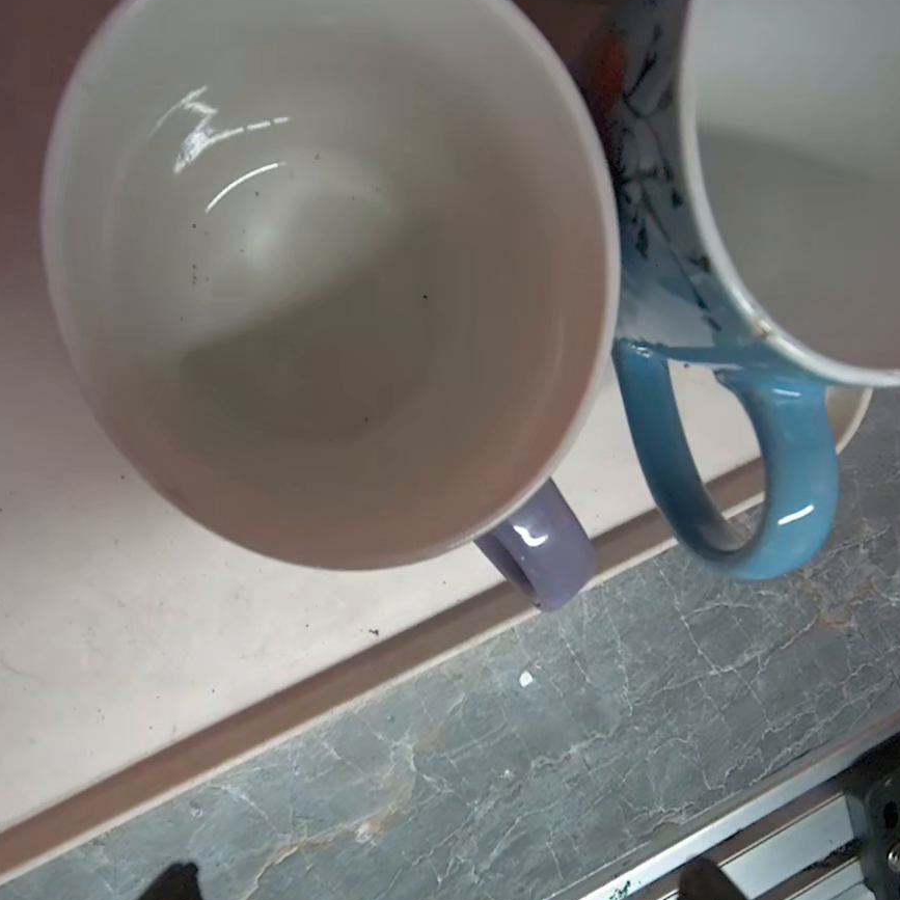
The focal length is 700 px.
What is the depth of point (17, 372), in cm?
17.2
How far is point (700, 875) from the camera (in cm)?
9.0
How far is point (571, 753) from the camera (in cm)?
23.6
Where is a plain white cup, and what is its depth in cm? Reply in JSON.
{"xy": [331, 241], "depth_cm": 16.3}
